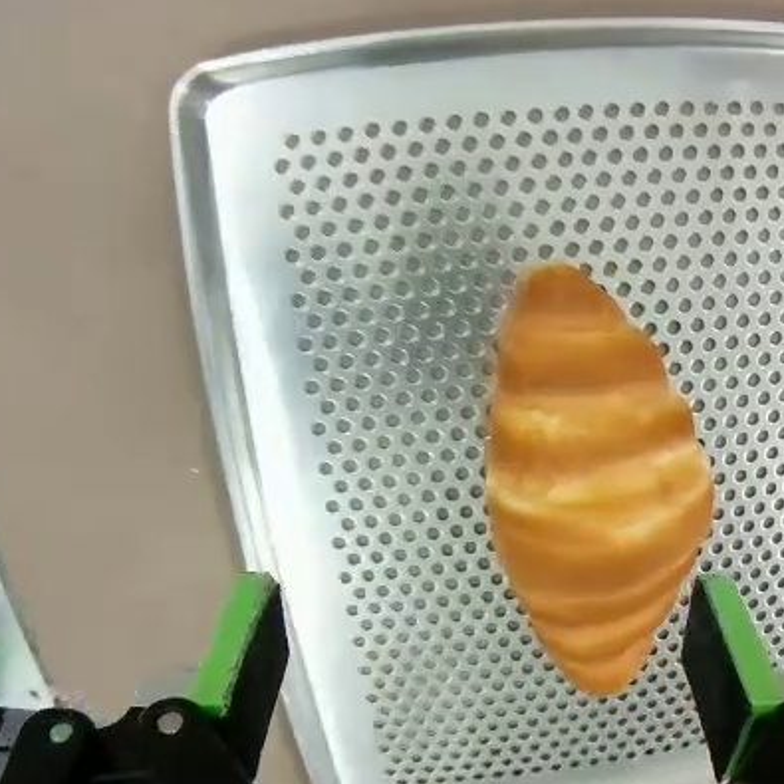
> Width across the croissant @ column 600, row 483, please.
Best guess: 6.6 cm.
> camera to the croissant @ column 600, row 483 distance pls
Looks like 19.1 cm.
